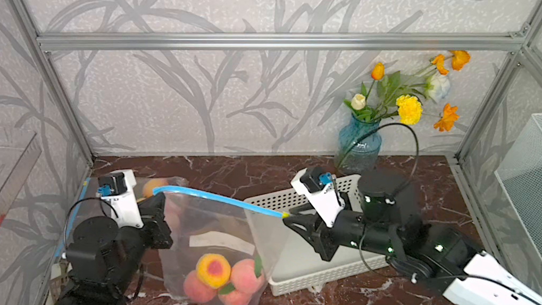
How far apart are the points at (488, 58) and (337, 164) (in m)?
0.478
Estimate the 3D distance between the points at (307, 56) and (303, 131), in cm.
25.6
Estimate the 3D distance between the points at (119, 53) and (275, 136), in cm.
49.9
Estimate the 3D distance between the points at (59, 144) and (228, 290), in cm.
66.2
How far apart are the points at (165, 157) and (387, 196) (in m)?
0.881
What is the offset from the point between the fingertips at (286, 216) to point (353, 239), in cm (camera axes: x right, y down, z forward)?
9.1, 2.7, -10.4
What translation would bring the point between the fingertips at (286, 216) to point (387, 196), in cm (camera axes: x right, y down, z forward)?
11.5, -3.9, -18.4
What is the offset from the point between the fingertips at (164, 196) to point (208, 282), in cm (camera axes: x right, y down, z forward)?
6.6, 18.4, 11.7
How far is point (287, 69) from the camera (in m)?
1.050
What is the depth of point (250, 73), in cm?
105.7
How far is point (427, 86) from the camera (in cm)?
104.8
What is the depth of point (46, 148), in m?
1.052
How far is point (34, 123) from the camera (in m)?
0.996
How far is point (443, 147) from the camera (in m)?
1.264
